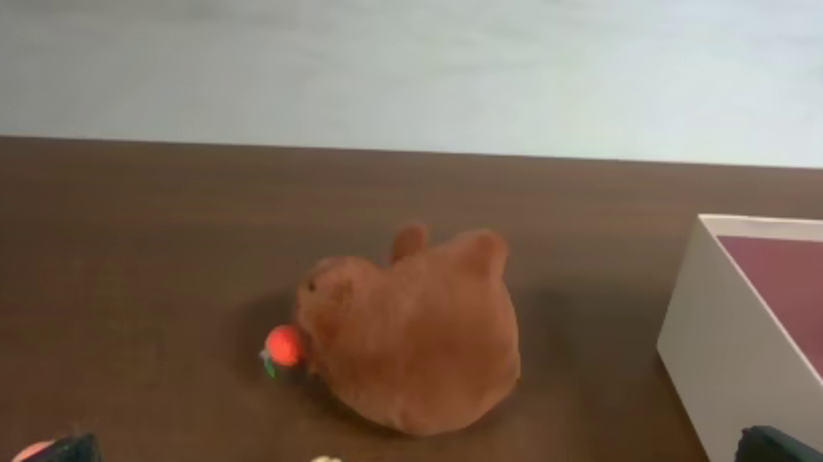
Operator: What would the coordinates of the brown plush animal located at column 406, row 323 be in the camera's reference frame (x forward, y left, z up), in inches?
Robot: (11.7, 0.4, -1.6)
